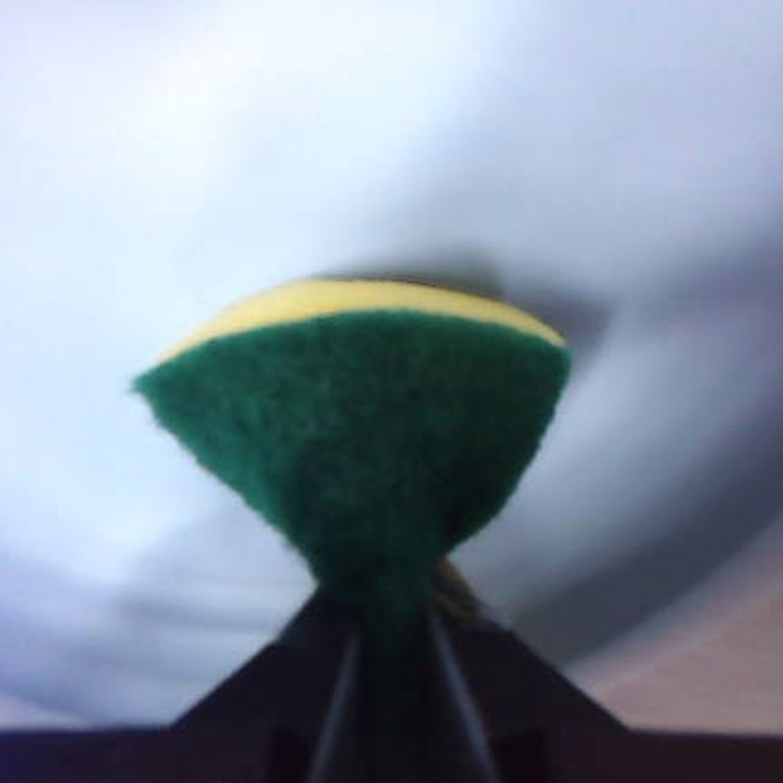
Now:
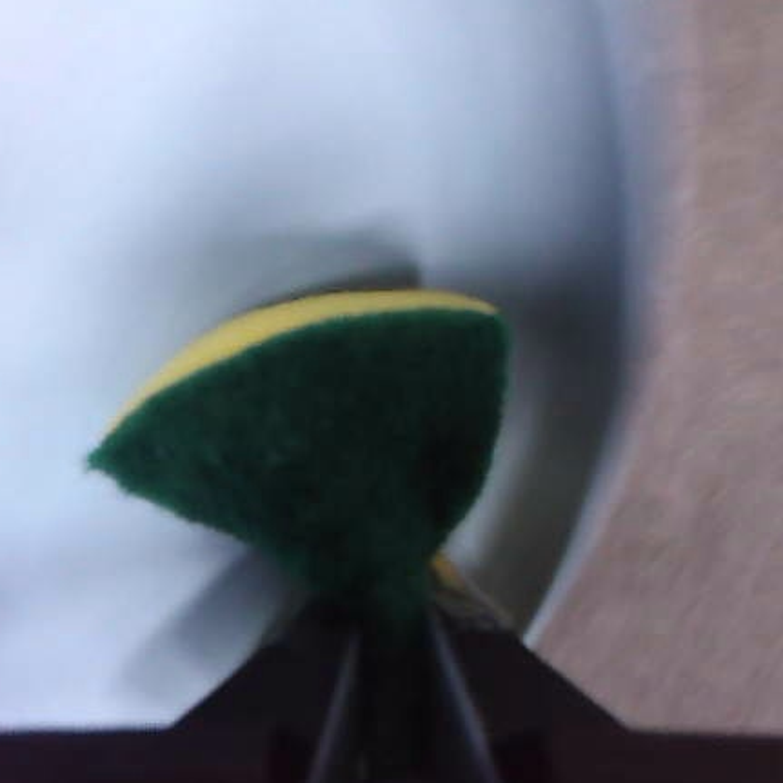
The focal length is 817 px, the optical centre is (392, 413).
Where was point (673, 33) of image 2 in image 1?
out of view
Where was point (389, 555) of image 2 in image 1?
on the gripper
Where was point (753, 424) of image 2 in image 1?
out of view
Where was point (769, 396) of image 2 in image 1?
out of view
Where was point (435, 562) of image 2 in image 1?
on the gripper
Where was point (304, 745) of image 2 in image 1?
on the gripper
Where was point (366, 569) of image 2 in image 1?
on the gripper
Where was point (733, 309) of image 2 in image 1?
out of view
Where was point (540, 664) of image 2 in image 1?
on the gripper
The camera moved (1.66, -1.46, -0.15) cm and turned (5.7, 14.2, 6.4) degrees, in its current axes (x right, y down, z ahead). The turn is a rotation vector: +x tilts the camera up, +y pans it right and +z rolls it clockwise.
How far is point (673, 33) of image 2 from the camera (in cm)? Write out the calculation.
Match in image 1: out of view, so can't triangulate
Depth by eye ≈ 28.6 cm
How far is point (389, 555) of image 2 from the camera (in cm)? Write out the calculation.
Match in image 1: it moves with the camera, so can't triangulate
Depth by eye ≈ 12.0 cm
